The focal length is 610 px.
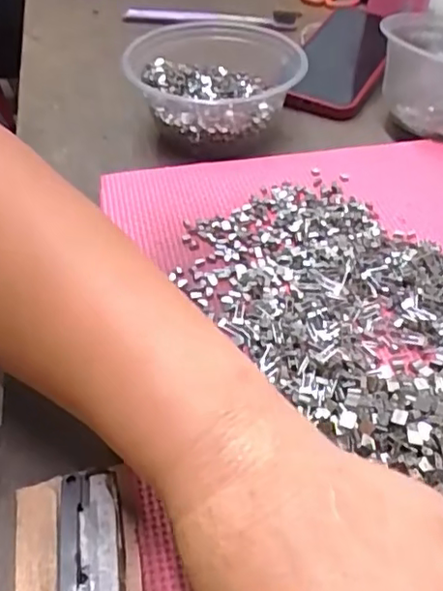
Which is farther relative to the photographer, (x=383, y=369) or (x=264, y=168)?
(x=264, y=168)

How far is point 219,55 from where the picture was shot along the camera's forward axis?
521mm

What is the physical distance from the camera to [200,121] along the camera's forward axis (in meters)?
0.45

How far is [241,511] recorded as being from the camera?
0.584 feet

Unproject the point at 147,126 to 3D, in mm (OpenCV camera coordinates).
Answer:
(-61, -140, 503)

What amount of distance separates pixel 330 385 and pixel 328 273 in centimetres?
8.1

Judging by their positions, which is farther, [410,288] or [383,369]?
[410,288]

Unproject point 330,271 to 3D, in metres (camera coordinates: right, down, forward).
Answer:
(0.063, -0.014, 0.352)

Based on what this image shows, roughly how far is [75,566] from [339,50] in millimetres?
580

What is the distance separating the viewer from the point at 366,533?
0.571 feet

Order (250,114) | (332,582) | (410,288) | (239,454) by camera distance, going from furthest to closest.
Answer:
1. (250,114)
2. (410,288)
3. (239,454)
4. (332,582)

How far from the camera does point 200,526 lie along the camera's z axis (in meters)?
0.18

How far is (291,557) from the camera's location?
0.558 ft

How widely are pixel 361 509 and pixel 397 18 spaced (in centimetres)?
44.4

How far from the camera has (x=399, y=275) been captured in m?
0.35

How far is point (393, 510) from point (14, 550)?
0.17m

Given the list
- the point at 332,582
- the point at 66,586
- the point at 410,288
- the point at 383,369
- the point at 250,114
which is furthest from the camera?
the point at 250,114

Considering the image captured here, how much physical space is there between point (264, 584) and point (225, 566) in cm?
1.2

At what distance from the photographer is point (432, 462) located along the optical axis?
244 millimetres

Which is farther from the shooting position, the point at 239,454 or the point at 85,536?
the point at 85,536

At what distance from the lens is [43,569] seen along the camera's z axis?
0.26 m

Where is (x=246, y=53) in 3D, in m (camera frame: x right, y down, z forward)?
(0.021, -0.207, 0.518)
